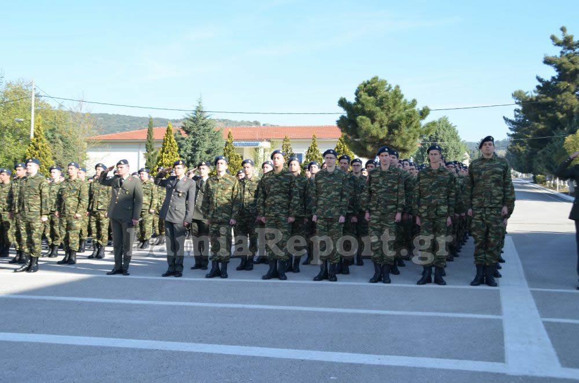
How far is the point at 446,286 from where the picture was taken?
759 centimetres

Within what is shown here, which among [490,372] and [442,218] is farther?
[442,218]

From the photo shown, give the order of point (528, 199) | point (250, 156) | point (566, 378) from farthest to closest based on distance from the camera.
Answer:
point (250, 156) → point (528, 199) → point (566, 378)

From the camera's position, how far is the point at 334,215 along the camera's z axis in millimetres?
8078

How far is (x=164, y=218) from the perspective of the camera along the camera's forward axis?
28.9ft

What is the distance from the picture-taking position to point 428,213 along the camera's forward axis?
788 centimetres

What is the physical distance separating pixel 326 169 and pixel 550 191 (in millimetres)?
49486

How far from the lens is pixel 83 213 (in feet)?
34.2

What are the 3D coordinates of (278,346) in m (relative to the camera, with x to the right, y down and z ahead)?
(-0.11, 1.46, 4.76)

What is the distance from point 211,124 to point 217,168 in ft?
105

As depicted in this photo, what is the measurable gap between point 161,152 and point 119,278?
28009mm

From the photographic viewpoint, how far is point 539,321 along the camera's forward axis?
18.2 ft

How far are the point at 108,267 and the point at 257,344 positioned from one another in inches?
225

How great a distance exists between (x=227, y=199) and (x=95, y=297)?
2.69m

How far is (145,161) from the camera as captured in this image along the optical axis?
176 ft

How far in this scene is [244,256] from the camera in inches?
374

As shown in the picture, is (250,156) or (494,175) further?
(250,156)

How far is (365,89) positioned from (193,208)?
3000 centimetres

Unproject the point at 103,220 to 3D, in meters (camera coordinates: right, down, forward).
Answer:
(-4.03, 0.62, 10.98)

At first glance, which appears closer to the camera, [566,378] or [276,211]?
[566,378]

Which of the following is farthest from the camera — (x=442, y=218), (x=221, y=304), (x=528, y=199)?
(x=528, y=199)

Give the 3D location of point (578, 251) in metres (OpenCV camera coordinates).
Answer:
(4.35, 0.90, 7.63)

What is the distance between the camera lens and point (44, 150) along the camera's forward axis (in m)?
30.0
